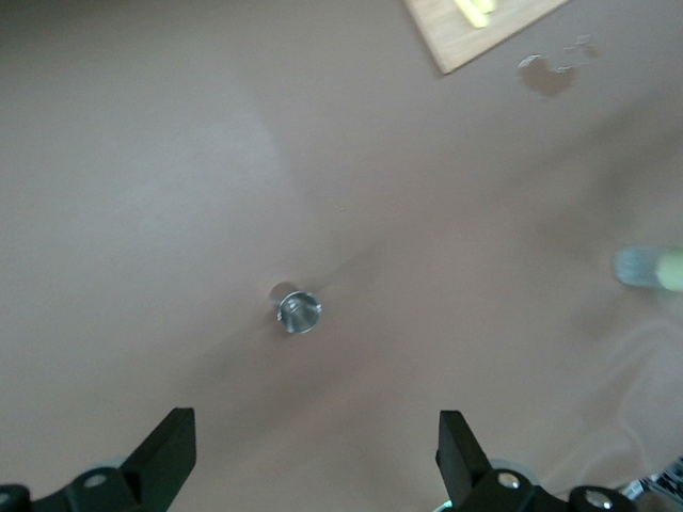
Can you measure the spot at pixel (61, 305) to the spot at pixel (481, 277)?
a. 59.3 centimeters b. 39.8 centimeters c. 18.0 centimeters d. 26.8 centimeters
a.
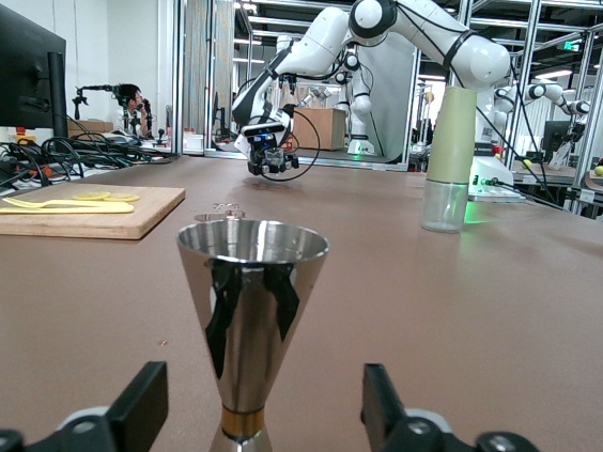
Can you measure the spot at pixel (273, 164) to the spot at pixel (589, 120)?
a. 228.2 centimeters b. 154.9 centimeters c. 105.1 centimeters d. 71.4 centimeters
b.
